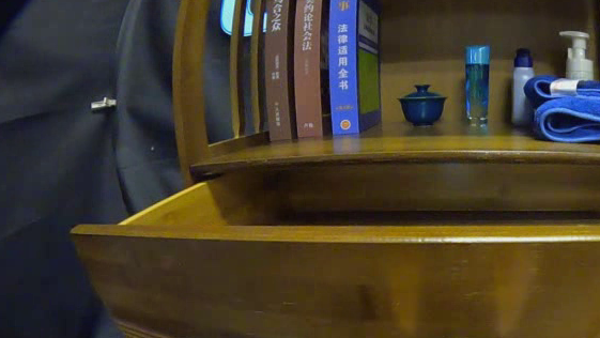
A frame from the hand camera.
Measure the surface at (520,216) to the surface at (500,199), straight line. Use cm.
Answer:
3.4 cm
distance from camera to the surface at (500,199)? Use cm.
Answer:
35.1 cm
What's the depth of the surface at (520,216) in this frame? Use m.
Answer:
0.337 m
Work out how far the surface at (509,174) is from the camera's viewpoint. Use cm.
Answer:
34.3 cm
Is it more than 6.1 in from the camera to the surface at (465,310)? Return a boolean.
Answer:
false
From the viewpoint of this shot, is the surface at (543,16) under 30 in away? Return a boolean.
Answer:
true
